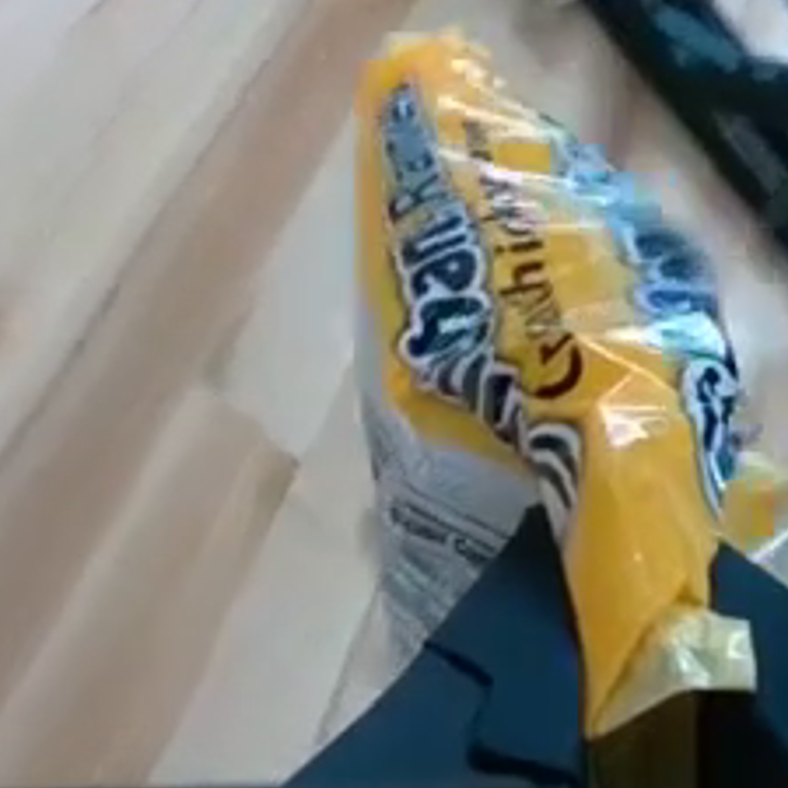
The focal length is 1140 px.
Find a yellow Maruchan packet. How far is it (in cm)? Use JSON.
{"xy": [551, 386], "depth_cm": 9.8}
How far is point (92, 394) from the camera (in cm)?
31.5
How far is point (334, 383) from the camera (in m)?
0.382
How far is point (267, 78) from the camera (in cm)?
39.3
